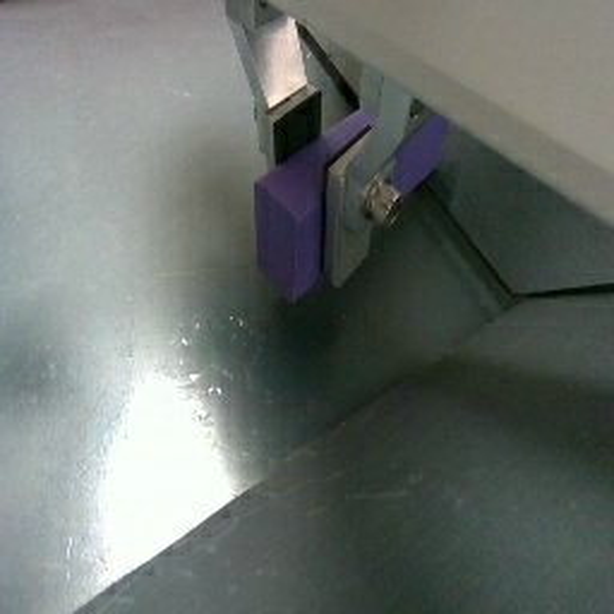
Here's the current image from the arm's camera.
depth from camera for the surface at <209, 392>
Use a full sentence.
From the viewpoint of this photo, the surface at <209, 392> is 14.0 cm away.
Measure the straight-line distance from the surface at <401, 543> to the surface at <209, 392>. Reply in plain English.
Straight-line distance, the surface at <401, 543> to the surface at <209, 392>: 8.2 cm.
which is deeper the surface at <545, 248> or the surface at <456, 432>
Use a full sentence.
Of the two, the surface at <545, 248> and the surface at <456, 432>, the farther is the surface at <545, 248>.
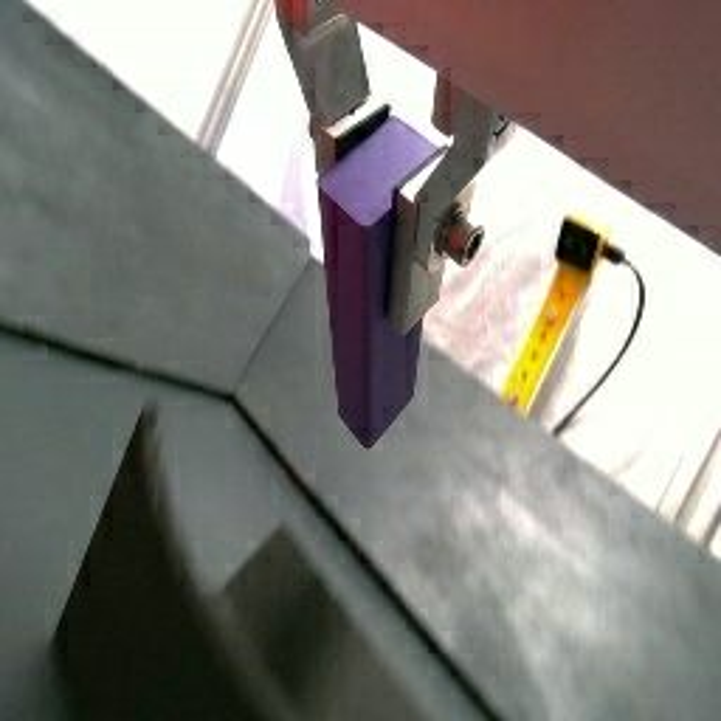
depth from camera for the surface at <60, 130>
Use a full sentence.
From the viewpoint of this photo, the surface at <60, 130> is 35.0 cm away.
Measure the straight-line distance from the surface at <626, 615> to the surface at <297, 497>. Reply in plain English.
Straight-line distance, the surface at <626, 615> to the surface at <297, 497>: 26.0 cm.
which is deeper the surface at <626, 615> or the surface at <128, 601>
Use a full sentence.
Of the two, the surface at <626, 615> and the surface at <128, 601>, the farther is the surface at <626, 615>.
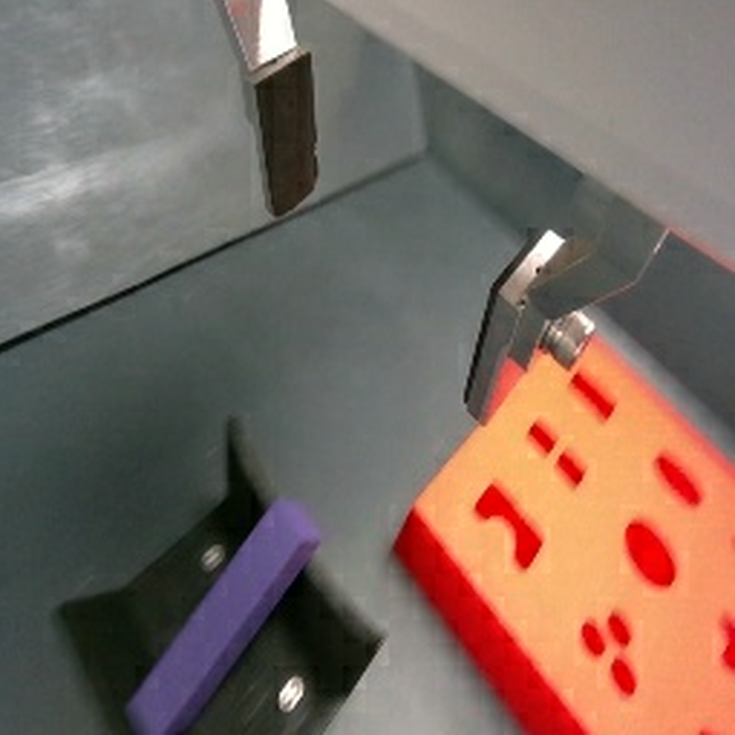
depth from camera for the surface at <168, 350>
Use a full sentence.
From the viewpoint of this photo, the surface at <168, 350> is 35.0 cm away.
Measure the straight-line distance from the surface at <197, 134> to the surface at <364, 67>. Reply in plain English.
Straight-line distance, the surface at <197, 134> to the surface at <364, 67>: 22.6 cm.
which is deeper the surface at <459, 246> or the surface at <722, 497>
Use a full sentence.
Of the two, the surface at <459, 246> and the surface at <722, 497>, the farther is the surface at <459, 246>.
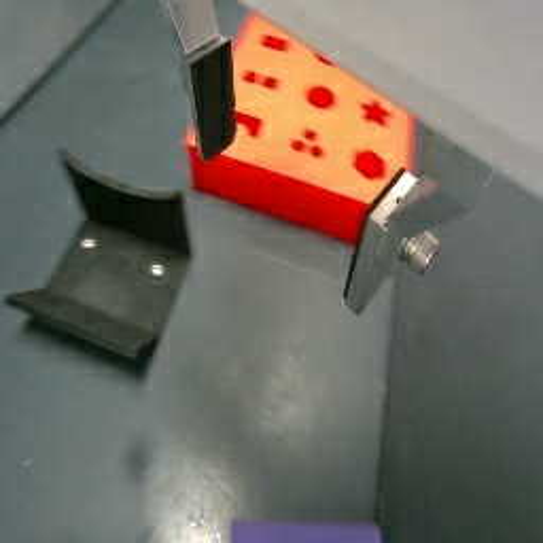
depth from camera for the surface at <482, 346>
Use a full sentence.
From the viewpoint of this photo, the surface at <482, 346> is 24.6 cm away.
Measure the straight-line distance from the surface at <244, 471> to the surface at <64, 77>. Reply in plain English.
Straight-line distance, the surface at <244, 471> to the surface at <64, 77>: 46.6 cm.
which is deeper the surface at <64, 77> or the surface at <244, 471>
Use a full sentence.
Of the two, the surface at <64, 77> and the surface at <244, 471>, the farther is the surface at <64, 77>.
